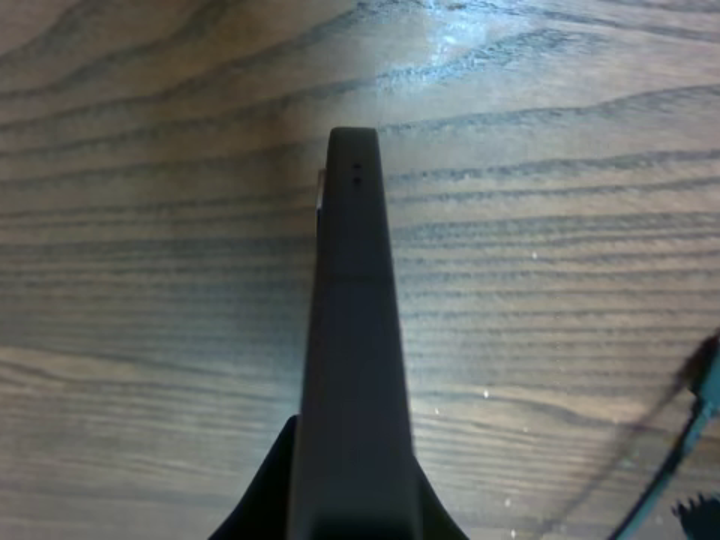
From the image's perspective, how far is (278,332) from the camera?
0.555 ft

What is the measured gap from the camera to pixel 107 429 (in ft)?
0.613

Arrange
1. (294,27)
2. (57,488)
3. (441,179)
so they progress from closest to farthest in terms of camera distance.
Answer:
1. (294,27)
2. (441,179)
3. (57,488)

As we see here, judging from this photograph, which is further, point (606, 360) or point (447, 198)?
point (606, 360)

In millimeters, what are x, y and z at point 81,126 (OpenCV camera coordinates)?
(-79, -41, 133)

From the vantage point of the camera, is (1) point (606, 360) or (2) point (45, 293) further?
(1) point (606, 360)

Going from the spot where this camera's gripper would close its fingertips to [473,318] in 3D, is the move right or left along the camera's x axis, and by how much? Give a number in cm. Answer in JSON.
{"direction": "right", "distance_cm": 4.6}

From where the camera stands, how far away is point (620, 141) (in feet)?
0.476

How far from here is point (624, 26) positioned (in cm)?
13.1

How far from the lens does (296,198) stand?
14.7 cm

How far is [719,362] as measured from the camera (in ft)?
0.581

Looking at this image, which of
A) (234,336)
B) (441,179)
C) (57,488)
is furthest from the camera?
(57,488)

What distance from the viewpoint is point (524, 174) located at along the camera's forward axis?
0.148 m

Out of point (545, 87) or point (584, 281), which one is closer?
point (545, 87)

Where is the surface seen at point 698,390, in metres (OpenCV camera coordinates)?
(0.120, 0.043, 0.180)

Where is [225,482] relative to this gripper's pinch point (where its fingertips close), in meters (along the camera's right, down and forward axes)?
(-0.050, 0.057, 0.109)

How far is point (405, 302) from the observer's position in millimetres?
166

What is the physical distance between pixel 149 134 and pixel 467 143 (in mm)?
91

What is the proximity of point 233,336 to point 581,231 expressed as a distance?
0.120 metres

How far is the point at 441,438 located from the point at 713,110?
14.2 cm

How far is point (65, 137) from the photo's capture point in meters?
0.134

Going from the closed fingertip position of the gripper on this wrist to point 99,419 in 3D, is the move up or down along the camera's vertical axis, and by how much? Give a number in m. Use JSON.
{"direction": "down", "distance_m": 0.025}

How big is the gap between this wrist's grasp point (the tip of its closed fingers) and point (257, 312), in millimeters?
78

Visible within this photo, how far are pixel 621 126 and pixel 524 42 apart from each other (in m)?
0.038

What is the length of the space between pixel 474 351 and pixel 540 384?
1.22 inches

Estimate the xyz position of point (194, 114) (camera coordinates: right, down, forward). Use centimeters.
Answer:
(-4.7, -4.4, 13.4)

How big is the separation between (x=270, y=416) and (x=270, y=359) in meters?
0.028
